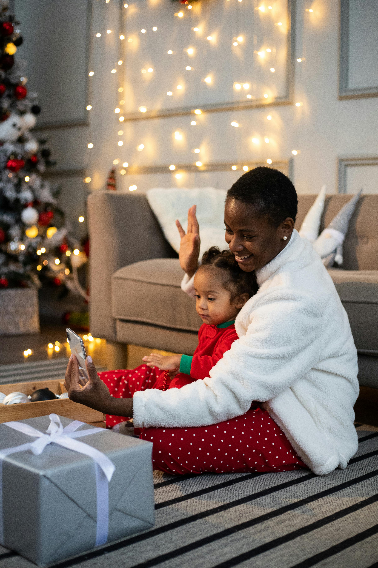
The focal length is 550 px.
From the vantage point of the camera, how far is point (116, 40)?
3477 millimetres

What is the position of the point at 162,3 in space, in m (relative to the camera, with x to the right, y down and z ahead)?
(-0.16, -1.65, 3.26)

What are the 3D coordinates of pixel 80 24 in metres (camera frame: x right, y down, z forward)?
(-0.72, -1.72, 3.67)

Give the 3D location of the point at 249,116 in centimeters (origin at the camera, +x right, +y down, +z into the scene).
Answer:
(32, -89, 297)

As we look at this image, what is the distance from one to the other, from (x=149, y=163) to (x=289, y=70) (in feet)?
3.39

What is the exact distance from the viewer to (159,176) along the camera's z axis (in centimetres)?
337

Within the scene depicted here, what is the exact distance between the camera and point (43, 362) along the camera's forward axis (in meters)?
2.42

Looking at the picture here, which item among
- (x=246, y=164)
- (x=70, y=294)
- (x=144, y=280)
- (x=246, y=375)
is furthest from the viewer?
(x=70, y=294)

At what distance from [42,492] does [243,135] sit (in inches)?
99.0

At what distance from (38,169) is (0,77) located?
0.57 metres

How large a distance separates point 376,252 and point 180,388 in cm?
114

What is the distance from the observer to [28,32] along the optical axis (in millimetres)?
3957

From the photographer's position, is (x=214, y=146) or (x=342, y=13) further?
(x=214, y=146)

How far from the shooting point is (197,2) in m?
3.09

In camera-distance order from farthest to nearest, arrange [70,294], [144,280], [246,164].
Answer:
[70,294] > [246,164] > [144,280]

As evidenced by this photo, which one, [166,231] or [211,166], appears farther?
[211,166]

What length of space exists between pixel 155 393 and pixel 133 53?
281 centimetres

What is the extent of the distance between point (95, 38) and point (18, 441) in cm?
324

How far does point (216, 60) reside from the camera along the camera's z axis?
3.07m

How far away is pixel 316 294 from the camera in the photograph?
119 centimetres

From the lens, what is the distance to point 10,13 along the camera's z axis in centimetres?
391

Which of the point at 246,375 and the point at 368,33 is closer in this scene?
the point at 246,375

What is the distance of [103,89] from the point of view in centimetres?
358
